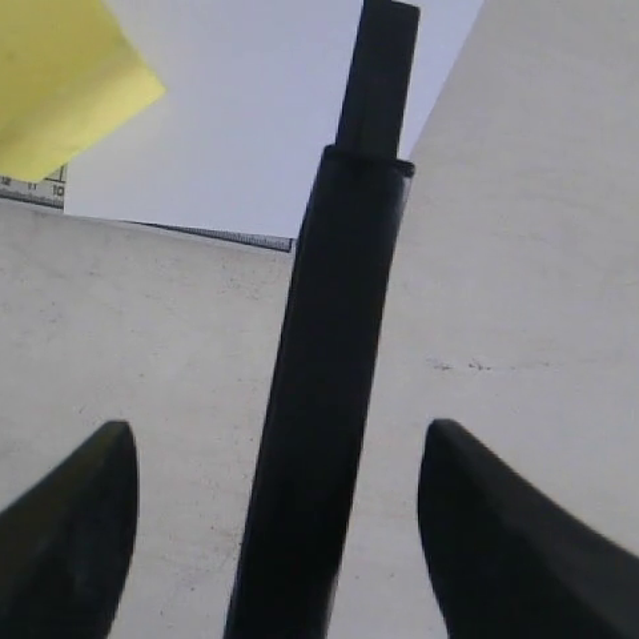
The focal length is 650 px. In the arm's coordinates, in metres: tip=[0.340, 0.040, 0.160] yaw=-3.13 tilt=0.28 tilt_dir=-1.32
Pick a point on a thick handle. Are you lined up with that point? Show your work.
Thick handle: pixel (332, 374)
Where the gripper would land: (279, 466)
Gap right in the image ~ 0.009 m
Gap up in the image ~ 0.021 m
Image right, in the arm's axes = (cos(yaw), sin(yaw)) = (cos(-3.13), sin(-3.13)) = (-1.000, -0.012)
Image up, in the arm's axes = (-sin(yaw), cos(yaw)) = (0.012, -1.000)
Move = gap right * image right + gap up * image up = 0.009 * (-1.000, -0.012) + 0.021 * (0.012, -1.000) = (-0.009, -0.021) m
New position = tip + move = (0.340, 0.040) + (-0.009, -0.021) = (0.331, 0.019) m
Distance to move = sqrt((-0.009)**2 + (-0.021)**2) = 0.023 m
Lined up (within 0.02 m)? 0.023 >= 0.02, so no
